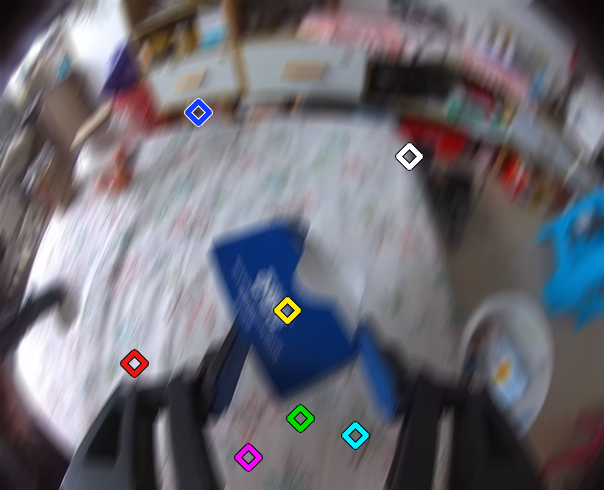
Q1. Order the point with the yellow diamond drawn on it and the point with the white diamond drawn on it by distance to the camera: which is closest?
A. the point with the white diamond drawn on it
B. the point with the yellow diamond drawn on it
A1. B. the point with the yellow diamond drawn on it

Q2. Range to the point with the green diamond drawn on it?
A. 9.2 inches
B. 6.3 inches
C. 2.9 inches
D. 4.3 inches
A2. B. 6.3 inches

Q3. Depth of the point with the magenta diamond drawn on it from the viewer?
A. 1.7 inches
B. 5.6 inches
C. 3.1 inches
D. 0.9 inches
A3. B. 5.6 inches

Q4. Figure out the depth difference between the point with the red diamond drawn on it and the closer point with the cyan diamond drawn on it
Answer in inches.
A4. 1.1 inches

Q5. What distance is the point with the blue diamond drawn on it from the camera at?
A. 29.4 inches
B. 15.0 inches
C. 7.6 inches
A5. A. 29.4 inches

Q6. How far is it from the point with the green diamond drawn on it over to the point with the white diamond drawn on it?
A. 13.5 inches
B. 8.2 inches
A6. A. 13.5 inches

